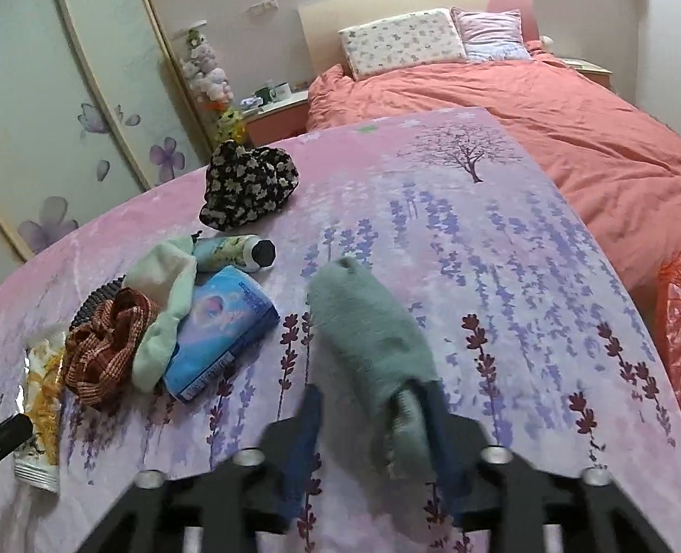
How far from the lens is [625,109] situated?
0.889 meters

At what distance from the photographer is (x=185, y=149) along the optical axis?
1916 millimetres

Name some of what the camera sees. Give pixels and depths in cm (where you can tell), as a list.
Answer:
- wardrobe (16, 115)
- grey-green sock (369, 336): 12.6 cm

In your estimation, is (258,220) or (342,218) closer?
(342,218)

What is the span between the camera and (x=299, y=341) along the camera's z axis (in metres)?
0.174

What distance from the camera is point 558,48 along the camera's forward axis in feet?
5.414

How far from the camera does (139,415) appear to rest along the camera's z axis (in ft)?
0.545

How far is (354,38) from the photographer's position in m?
1.595

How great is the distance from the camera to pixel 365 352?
12.2cm

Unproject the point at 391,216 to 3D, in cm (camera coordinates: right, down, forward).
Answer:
(3.5, -4.1, 22.9)

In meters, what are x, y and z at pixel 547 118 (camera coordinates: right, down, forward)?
(0.673, -0.554, 0.904)

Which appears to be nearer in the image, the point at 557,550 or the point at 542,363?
the point at 557,550

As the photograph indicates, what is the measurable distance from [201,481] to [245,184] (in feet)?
0.713

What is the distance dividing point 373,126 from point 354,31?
173.7 centimetres

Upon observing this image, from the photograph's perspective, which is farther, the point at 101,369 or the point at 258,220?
the point at 258,220

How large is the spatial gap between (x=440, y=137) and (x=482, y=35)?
193.5cm

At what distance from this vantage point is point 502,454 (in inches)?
2.68

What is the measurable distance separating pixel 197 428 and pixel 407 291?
133 millimetres
